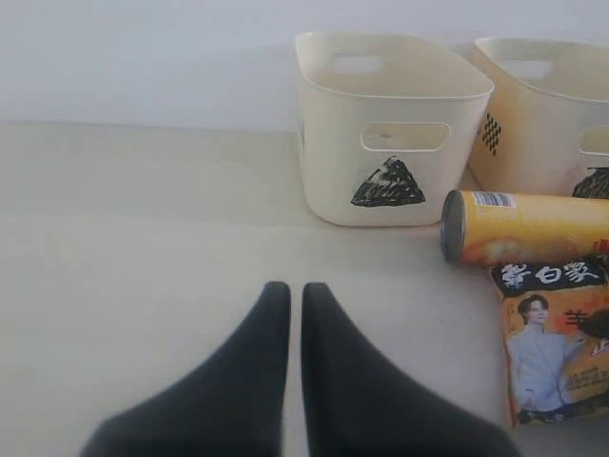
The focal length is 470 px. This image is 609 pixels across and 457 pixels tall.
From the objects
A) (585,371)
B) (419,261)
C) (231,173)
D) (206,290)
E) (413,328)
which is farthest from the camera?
(231,173)

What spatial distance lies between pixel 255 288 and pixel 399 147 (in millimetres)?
193

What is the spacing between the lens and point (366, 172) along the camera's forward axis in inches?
17.60

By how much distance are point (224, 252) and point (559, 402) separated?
28.8 cm

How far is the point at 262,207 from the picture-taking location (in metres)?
0.518

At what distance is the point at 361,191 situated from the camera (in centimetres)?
46.1

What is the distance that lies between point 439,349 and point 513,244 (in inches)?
4.02

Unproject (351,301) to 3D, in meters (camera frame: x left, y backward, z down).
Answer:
(-0.041, -0.396, 0.079)

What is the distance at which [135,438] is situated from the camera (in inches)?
2.00

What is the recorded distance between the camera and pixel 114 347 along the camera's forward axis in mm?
344

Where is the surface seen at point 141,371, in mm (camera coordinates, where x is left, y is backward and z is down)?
(112, -327, 114)

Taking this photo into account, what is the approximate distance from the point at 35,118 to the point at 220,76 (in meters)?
0.280

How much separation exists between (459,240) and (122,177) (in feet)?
1.279

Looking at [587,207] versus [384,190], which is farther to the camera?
[384,190]

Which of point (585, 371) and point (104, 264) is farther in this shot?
point (104, 264)

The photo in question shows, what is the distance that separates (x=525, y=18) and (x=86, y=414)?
65.9 centimetres

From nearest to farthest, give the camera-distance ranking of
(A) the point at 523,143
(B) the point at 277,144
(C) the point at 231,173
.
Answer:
(A) the point at 523,143 < (C) the point at 231,173 < (B) the point at 277,144

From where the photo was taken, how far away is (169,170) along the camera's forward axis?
1.905 feet

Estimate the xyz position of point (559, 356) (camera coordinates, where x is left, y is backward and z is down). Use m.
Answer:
(-0.158, -0.292, 0.092)

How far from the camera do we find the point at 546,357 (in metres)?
0.295

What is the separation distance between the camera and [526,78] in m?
0.659

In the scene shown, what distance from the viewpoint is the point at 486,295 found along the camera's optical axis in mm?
407
